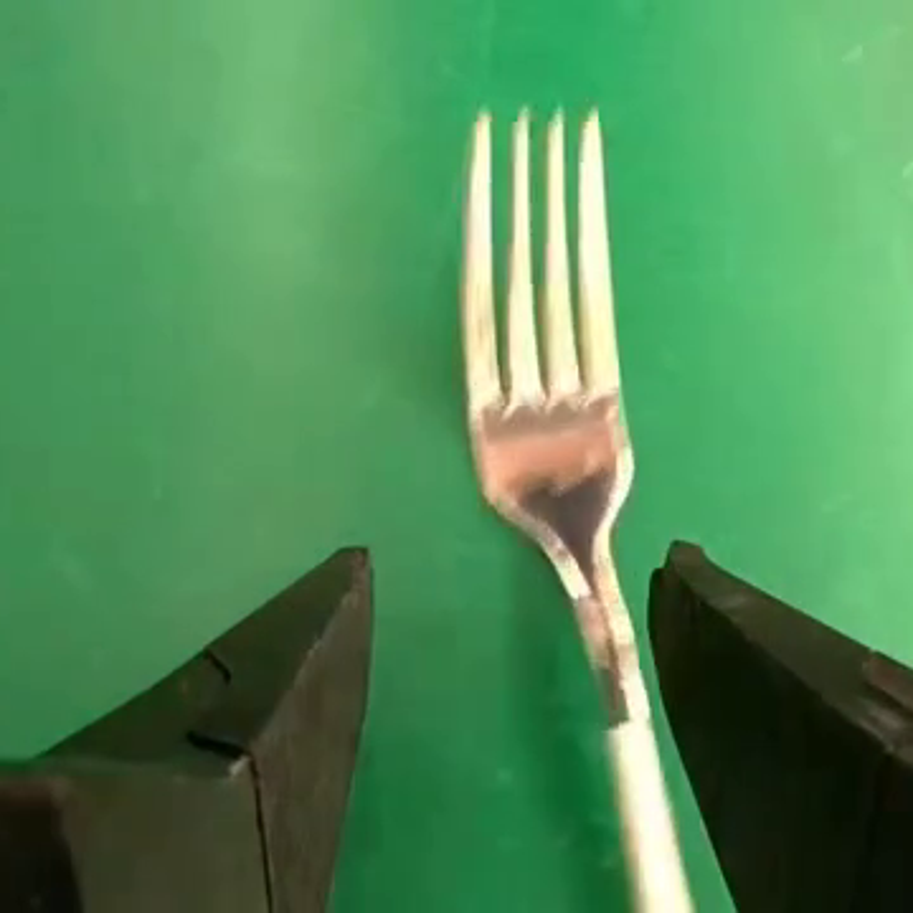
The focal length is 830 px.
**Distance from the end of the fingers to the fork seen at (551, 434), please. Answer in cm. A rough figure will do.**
~3 cm

